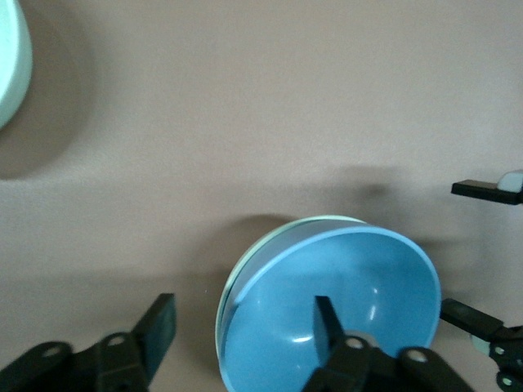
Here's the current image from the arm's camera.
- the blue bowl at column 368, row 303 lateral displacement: 3.3 inches to the right.
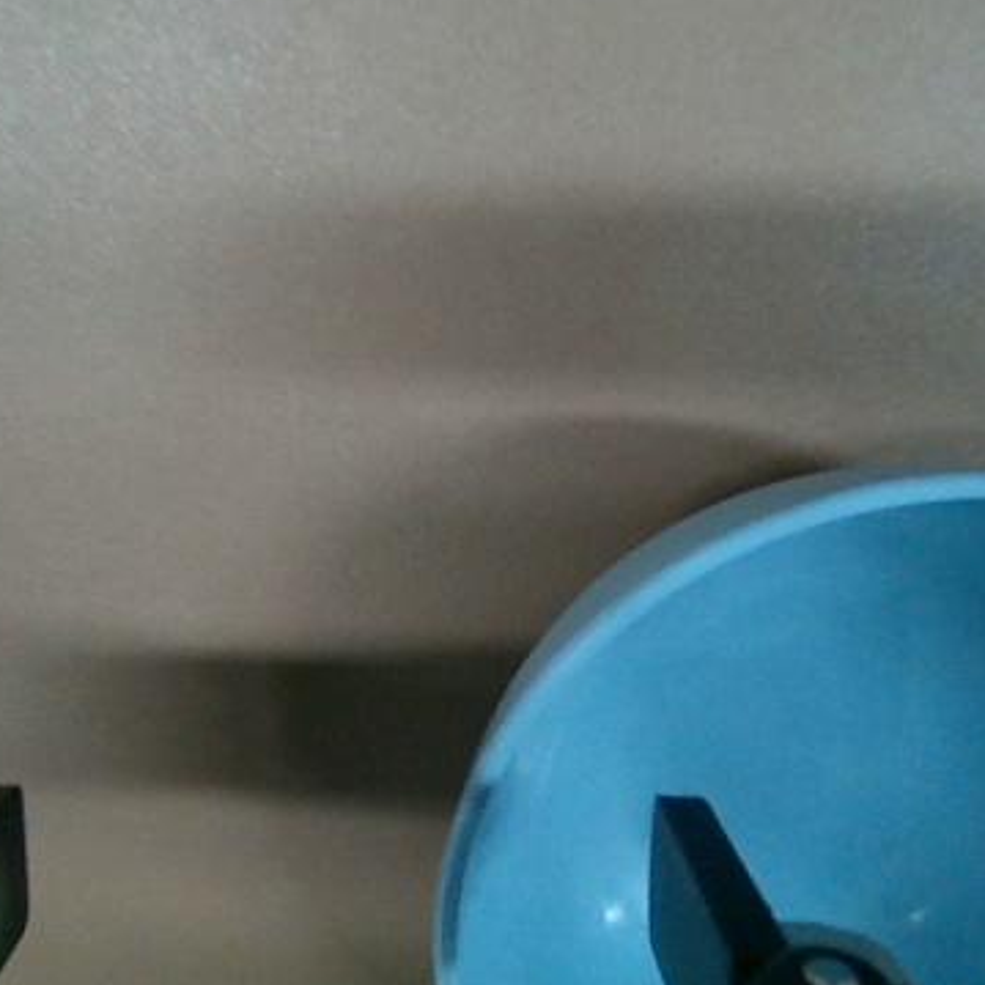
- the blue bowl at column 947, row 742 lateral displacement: 4.2 inches to the right.
